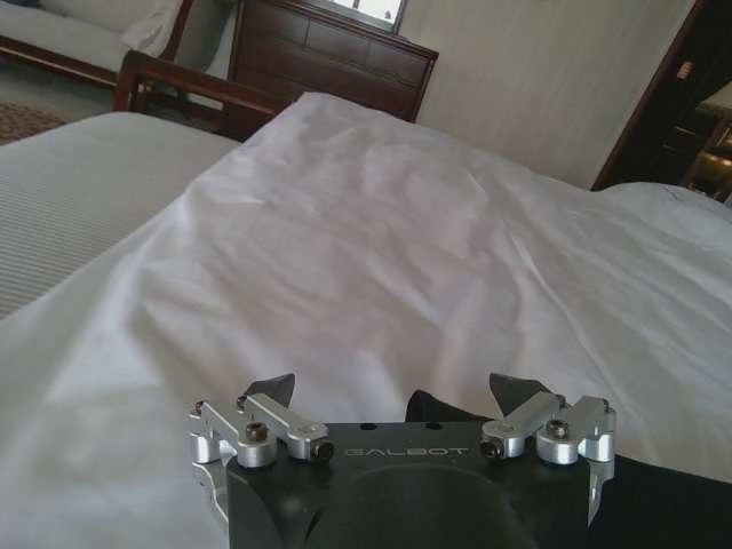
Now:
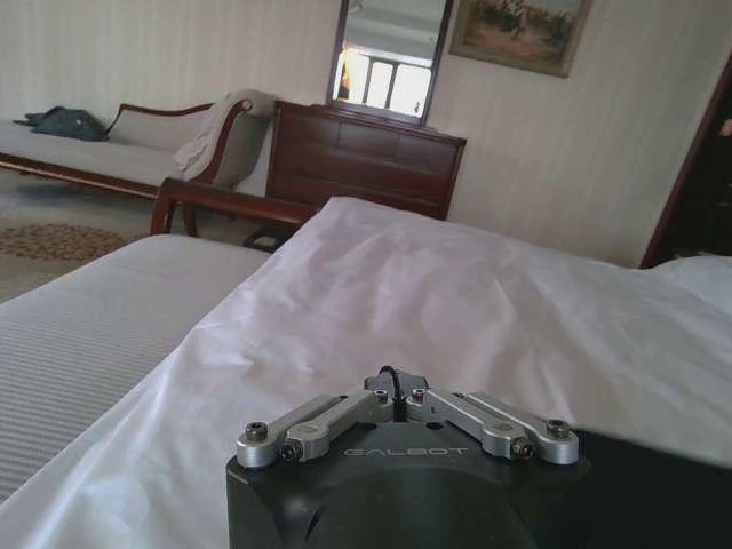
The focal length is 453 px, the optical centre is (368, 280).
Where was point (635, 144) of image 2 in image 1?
[598, 77]
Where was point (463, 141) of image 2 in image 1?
[435, 54]
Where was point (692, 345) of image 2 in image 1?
[630, 242]
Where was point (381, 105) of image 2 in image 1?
[351, 6]
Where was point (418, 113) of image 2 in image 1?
[390, 20]
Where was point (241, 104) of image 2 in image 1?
out of view
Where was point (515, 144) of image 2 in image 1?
[484, 65]
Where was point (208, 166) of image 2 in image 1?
[165, 49]
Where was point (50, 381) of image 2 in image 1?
[42, 227]
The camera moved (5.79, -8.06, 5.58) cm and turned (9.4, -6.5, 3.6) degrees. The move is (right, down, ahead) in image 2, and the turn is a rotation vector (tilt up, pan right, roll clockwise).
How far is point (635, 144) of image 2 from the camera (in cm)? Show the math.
In image 1: (598, 77)
Lens distortion: small
Corrected for the turn = (598, 77) rotated by (-9.4, 6.5, -3.6) degrees = (639, 136)
Parallax in y = 136 - 144 = -8 px, too small to triangulate
Estimated depth ≈ 308.1 cm
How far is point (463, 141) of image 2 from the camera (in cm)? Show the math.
In image 1: (435, 54)
Lens distortion: small
Corrected for the turn = (435, 54) rotated by (-9.4, 6.5, -3.6) degrees = (471, 132)
Parallax in y = 132 - 141 = -9 px, too small to triangulate
Estimated depth ≈ 269.4 cm
